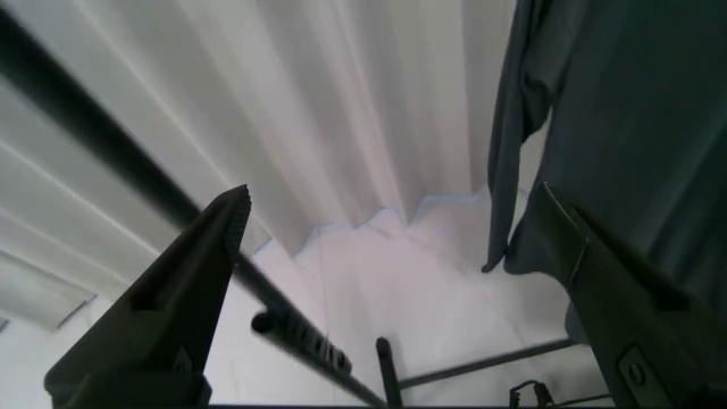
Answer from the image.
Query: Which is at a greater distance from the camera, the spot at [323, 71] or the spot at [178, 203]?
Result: the spot at [323, 71]
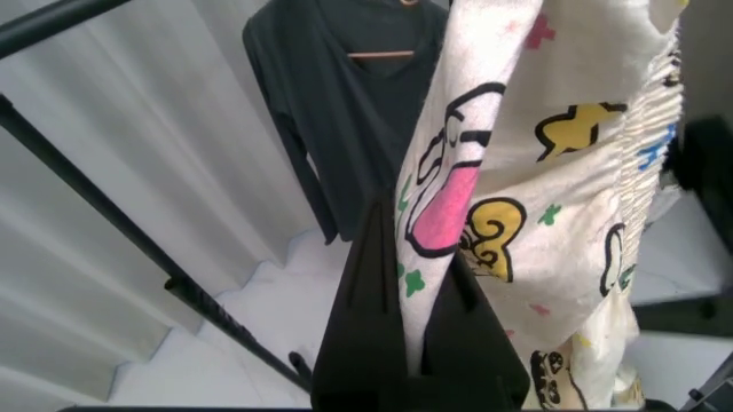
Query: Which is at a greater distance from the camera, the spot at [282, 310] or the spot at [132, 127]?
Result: the spot at [282, 310]
